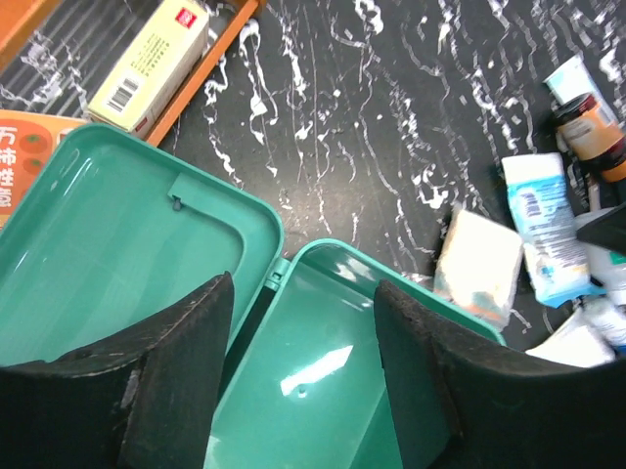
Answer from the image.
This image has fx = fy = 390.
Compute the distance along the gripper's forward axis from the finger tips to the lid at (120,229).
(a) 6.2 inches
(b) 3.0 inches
b
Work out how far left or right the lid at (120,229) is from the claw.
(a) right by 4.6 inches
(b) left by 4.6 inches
b
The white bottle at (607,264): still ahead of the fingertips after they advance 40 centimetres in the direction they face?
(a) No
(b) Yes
a
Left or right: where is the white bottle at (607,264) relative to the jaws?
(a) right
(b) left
a
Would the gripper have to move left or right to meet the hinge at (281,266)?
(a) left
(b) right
a
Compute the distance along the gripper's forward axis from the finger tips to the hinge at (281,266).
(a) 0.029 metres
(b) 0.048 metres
b
